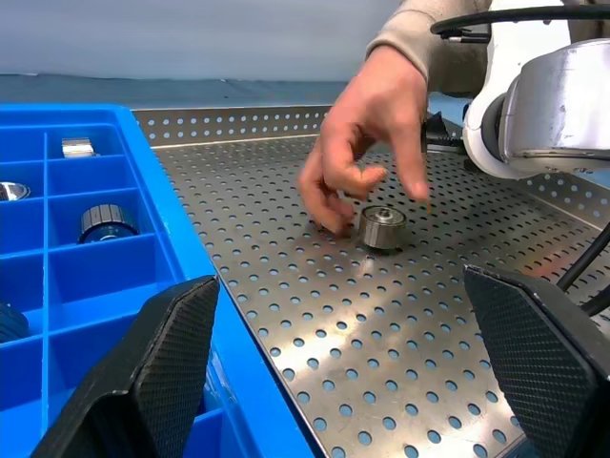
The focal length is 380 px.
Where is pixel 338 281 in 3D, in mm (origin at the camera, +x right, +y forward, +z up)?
(24, 289, -38)

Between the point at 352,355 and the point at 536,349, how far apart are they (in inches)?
6.82

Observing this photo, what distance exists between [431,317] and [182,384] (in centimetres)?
22.9

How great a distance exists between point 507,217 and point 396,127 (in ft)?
0.687

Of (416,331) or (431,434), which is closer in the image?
(431,434)

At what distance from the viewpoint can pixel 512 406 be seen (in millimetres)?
80

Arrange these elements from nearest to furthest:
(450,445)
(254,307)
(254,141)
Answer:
(450,445) < (254,307) < (254,141)

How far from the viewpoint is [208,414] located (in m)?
0.129

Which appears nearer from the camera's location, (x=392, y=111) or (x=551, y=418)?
(x=551, y=418)

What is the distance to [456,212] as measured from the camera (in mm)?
406

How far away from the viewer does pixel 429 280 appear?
0.305m

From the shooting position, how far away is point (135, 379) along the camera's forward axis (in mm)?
61

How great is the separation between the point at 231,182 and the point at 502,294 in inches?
13.44

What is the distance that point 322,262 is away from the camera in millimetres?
305

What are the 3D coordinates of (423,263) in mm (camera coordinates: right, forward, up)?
(100, 322, -27)

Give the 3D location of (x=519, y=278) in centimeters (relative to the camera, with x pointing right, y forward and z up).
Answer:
(4.8, 8.4, -1.0)

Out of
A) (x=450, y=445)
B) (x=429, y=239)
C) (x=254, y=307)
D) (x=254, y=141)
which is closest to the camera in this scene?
(x=450, y=445)

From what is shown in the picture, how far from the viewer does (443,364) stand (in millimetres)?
239

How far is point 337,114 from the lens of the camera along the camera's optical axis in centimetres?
29.9

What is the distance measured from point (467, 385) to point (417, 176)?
0.150 metres

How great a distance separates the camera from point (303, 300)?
269mm

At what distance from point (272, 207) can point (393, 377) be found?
0.200m
